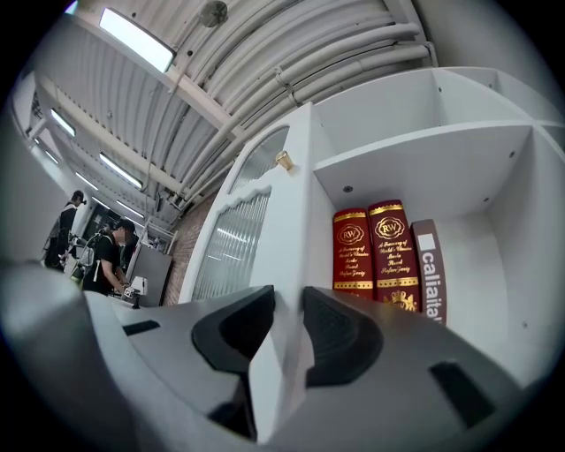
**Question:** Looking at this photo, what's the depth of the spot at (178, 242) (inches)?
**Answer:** Estimated at 82.4 in.

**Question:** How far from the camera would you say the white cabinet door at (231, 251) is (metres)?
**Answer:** Its depth is about 0.201 m.

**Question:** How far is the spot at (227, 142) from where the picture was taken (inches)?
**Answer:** Looks like 45.4 in.

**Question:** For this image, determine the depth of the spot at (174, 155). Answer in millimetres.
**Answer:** I'd estimate 1724 mm.

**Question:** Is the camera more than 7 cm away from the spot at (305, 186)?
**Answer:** Yes

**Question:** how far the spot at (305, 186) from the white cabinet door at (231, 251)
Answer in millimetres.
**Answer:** 147 mm

